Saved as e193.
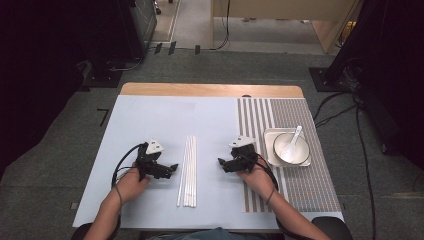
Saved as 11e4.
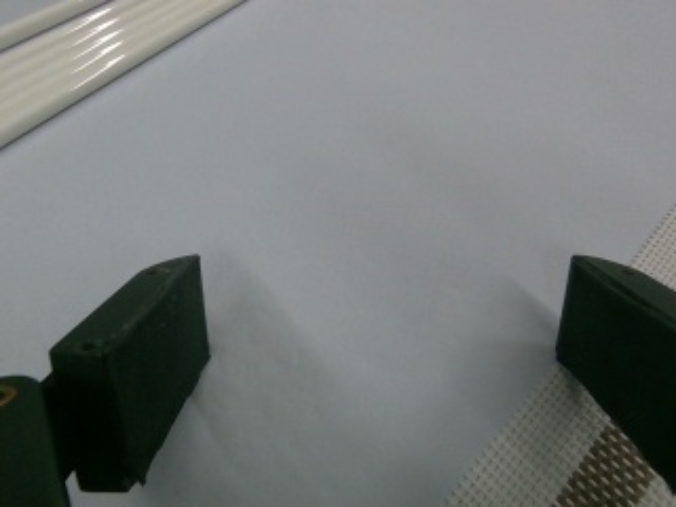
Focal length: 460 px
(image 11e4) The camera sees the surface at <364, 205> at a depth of 4.7 in.
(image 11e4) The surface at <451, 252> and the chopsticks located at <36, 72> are 5.3 in apart.
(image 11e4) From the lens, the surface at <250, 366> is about 3.9 in away.
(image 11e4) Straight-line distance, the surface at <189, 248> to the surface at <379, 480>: 2.6 in.
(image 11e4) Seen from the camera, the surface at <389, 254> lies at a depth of 4.4 in.
